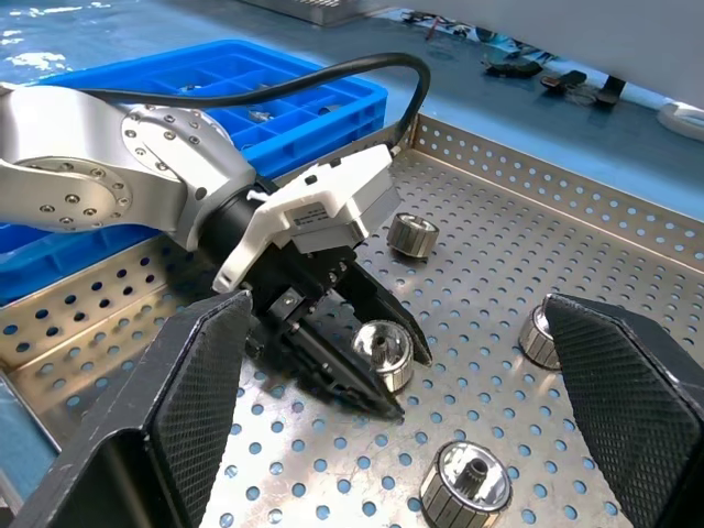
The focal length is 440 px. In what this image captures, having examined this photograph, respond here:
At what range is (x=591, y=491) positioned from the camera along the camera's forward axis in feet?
0.696

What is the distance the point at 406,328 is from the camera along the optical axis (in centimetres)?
26.1

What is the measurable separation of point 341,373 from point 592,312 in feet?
0.530

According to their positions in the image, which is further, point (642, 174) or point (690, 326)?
point (642, 174)

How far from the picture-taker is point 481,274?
329 millimetres

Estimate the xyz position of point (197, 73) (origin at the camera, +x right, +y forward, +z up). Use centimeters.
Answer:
(-17.0, 49.7, 22.7)

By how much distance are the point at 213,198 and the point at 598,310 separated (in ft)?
0.597

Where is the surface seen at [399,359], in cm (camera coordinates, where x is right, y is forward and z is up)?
(3.2, 24.4, -5.1)

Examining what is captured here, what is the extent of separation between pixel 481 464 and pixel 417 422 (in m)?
0.046

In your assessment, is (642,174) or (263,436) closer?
(263,436)

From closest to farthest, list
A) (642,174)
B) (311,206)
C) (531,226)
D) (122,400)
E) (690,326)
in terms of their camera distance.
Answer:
(122,400) < (311,206) < (690,326) < (531,226) < (642,174)

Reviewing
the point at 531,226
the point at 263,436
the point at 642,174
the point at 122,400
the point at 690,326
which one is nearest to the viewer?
the point at 122,400

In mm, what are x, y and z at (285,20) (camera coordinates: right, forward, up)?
(-121, 887, 517)

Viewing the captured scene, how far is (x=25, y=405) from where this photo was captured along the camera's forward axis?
212 mm

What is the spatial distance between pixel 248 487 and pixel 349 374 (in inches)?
2.84

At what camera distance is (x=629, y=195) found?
1.198ft

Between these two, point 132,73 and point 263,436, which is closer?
point 263,436

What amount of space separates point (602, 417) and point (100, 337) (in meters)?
0.263

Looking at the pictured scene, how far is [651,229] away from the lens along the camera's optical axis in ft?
1.189

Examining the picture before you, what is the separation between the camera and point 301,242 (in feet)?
0.647

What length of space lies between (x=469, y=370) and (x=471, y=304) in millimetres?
58

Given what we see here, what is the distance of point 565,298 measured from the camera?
9.4 cm

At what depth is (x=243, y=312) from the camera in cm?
9.8
